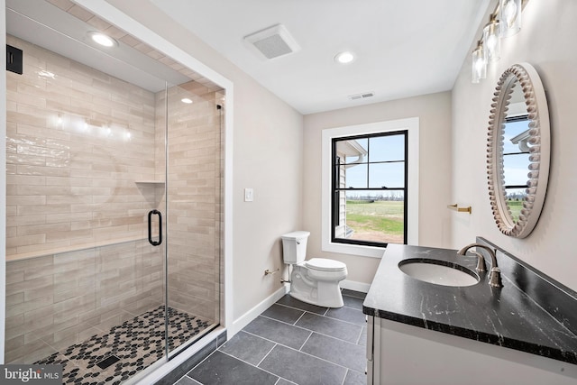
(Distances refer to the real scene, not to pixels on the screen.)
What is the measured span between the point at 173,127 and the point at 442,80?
2.62 metres

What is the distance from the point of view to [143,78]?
6.68 ft

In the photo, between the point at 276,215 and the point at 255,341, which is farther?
the point at 276,215

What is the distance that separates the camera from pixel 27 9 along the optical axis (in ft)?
3.99

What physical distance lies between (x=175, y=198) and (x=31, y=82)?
46.7 inches

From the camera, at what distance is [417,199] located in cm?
271

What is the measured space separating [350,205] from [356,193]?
7.7 inches

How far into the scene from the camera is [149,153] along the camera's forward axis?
7.73ft

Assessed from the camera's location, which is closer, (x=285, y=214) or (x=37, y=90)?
(x=37, y=90)

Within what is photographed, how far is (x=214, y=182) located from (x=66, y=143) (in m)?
1.16

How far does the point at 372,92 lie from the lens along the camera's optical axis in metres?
2.63

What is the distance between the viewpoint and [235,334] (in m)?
2.09

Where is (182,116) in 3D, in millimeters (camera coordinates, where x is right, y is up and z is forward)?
(-963, 688, 2168)

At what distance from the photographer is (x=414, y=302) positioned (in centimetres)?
87

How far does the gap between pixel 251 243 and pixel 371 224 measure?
166 cm

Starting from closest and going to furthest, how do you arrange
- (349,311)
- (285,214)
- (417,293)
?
(417,293), (349,311), (285,214)

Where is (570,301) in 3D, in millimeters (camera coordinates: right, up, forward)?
(830, -321, 703)

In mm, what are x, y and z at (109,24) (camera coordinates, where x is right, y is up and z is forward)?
(-968, 907, 1290)

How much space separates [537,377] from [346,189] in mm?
2642

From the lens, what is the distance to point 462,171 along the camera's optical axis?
206cm

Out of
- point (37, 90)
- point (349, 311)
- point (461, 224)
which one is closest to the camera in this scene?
point (37, 90)

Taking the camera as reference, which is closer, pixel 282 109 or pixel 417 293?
pixel 417 293

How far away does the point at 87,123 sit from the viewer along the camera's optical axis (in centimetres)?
201
